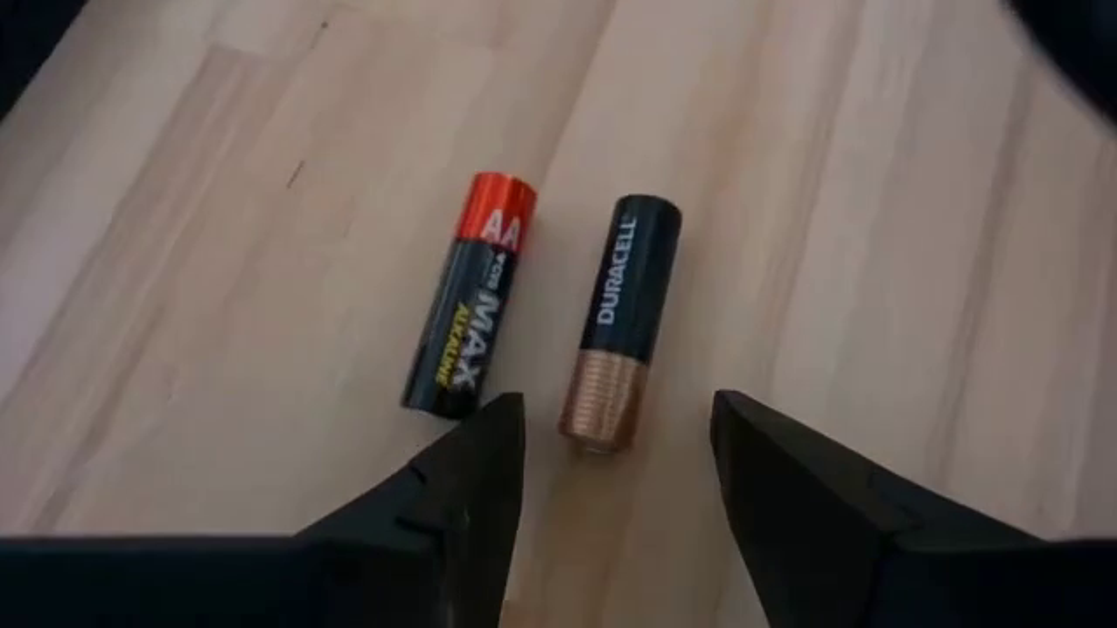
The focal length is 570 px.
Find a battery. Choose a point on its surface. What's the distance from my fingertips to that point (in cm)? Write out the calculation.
Where the fingertips would meet: pixel (614, 417), depth ≈ 11.0 cm
Battery: pixel (475, 286), depth ≈ 10.4 cm
Ahead = object depth - fingertip depth = 10.4 - 11.0 = -0.6 cm
Right of the fingertips ≈ -2.6 cm
Down from the fingertips ≈ -2.5 cm
Straight-line distance = sqrt(ahead^2 + right^2 + down^2) = sqrt((-0.6)^2 + (-2.6)^2 + (-2.5)^2) = 3.7 cm
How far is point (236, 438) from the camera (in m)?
0.111
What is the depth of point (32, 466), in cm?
11.2
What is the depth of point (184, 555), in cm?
3.4
